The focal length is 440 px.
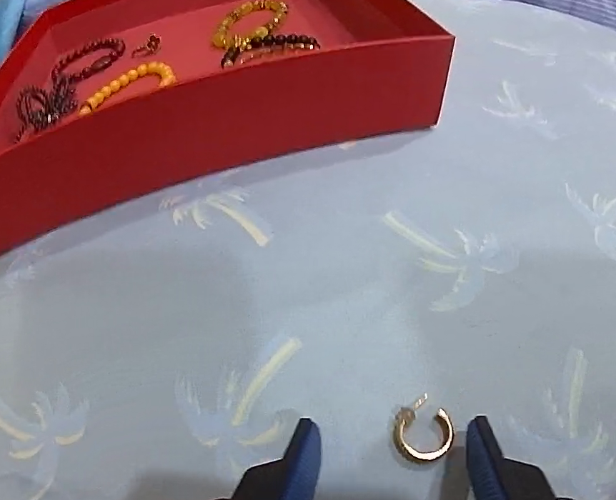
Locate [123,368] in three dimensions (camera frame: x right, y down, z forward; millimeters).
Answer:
(-65, 38, 140)

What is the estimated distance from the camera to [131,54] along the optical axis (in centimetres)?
29.2

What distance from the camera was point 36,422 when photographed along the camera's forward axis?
0.424 feet

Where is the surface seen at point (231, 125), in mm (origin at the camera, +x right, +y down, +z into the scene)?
(-33, -52, 176)

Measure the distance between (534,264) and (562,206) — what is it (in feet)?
0.132

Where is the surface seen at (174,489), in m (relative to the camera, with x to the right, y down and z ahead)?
(-0.043, 0.069, 0.114)

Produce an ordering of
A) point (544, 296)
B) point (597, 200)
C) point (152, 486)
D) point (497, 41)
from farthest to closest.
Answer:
point (497, 41) → point (597, 200) → point (544, 296) → point (152, 486)

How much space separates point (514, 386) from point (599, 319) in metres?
0.049

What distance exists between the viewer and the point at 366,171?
18.8 centimetres

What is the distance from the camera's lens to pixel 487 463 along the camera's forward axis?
0.086m

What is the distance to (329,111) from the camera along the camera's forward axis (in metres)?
0.184

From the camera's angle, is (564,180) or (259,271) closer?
(259,271)

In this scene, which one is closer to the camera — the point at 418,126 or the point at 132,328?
the point at 132,328

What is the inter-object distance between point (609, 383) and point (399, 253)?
9.2 cm

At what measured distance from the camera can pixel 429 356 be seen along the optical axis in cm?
13.5

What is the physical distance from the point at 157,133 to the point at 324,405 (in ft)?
0.397

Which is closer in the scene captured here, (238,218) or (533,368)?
(533,368)

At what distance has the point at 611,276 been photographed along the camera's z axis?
14.9 cm

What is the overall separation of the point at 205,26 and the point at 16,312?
250 mm

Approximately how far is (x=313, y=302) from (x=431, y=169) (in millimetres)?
84

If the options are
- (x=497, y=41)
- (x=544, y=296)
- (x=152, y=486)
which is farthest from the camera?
(x=497, y=41)

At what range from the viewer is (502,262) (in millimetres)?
156

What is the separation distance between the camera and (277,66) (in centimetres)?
16.0
